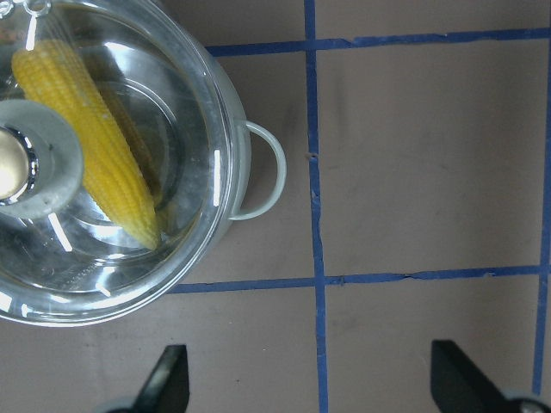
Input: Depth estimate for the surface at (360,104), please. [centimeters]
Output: Roughly 39.1 cm.
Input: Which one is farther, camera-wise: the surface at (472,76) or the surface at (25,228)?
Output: The surface at (472,76).
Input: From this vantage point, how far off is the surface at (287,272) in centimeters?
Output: Roughly 41.8 cm.
